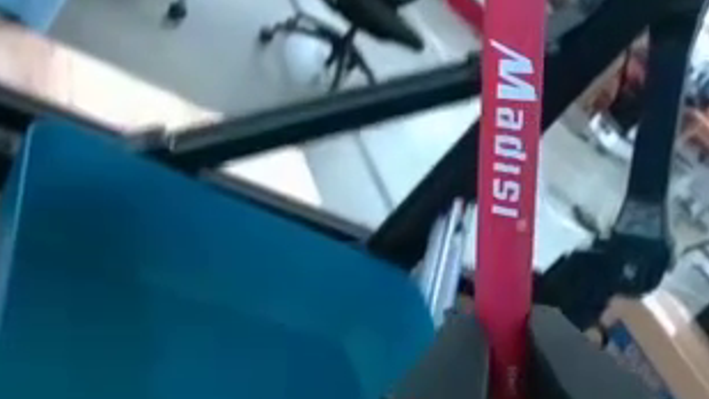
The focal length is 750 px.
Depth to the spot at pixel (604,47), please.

46.7 cm

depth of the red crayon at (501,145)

9.1 cm

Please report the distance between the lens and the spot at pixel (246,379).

42.8 cm

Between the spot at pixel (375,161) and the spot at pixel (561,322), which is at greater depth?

the spot at pixel (375,161)

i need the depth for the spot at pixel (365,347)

50.1 cm

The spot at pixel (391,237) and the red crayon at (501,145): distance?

45.3 cm

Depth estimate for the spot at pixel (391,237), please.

54.3 cm

